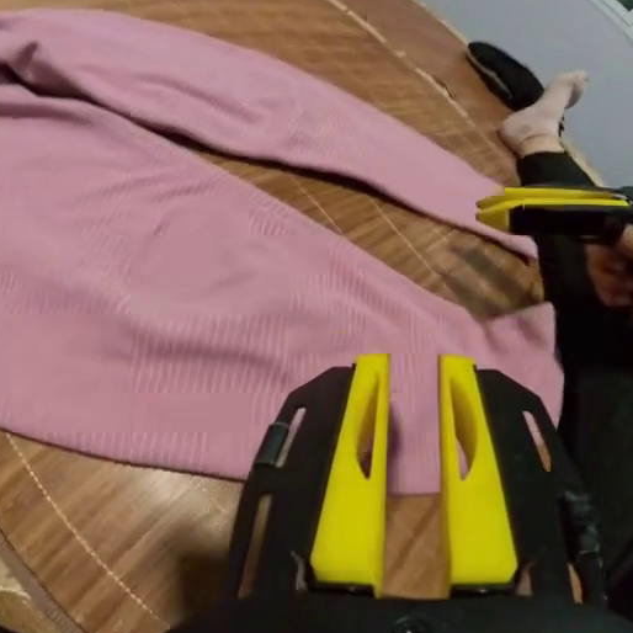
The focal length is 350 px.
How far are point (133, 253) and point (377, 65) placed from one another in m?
0.57

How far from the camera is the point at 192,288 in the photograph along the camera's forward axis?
243mm

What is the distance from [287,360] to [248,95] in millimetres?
313

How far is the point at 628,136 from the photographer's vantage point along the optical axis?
3.991ft

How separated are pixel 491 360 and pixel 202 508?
28.6cm

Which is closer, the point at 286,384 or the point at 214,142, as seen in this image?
the point at 286,384

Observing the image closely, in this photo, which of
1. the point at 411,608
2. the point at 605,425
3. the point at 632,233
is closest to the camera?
the point at 411,608

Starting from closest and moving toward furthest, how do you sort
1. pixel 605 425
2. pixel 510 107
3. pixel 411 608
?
pixel 411 608 → pixel 605 425 → pixel 510 107

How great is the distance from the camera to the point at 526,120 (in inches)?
24.63

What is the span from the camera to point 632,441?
0.26 metres

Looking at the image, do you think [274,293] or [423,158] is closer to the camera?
[274,293]

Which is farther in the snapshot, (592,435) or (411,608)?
(592,435)

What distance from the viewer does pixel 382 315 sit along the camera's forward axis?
0.957 feet

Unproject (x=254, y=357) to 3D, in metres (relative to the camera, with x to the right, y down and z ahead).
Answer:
(-0.043, 0.027, 0.239)

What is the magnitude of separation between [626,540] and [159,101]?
661mm

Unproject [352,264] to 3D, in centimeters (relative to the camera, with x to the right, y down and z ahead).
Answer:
(3.0, -4.6, 30.3)

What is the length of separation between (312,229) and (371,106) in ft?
0.95

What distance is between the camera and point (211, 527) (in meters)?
0.18

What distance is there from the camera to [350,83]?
48.6cm

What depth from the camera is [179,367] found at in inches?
8.77

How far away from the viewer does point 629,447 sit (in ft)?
0.85

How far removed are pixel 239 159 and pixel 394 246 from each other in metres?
0.18

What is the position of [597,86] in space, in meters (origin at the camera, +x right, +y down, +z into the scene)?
(1.339, -1.305, 1.207)
